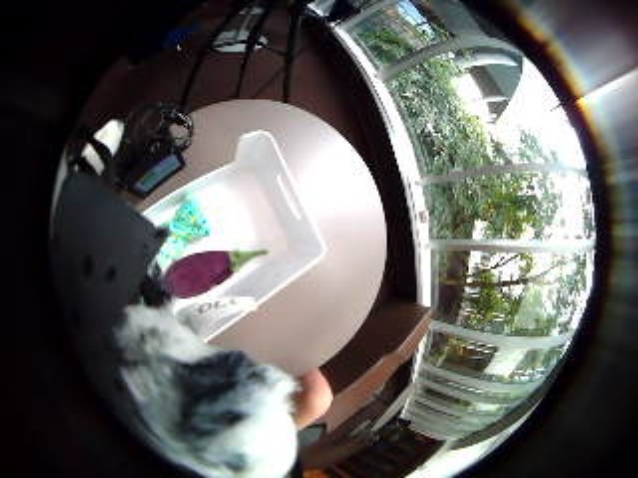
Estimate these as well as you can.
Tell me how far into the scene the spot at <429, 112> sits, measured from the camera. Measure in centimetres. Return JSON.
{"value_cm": 92.1}
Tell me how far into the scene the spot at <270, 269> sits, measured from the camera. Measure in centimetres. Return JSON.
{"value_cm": 30.0}
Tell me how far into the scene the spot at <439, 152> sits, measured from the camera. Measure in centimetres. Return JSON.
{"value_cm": 103.2}
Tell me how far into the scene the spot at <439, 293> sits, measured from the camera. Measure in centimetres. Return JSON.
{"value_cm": 146.0}
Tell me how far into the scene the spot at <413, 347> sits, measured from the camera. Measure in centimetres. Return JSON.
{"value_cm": 91.2}
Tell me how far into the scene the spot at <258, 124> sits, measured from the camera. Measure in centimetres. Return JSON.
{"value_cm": 34.9}
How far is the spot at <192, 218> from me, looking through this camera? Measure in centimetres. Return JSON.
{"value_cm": 24.0}
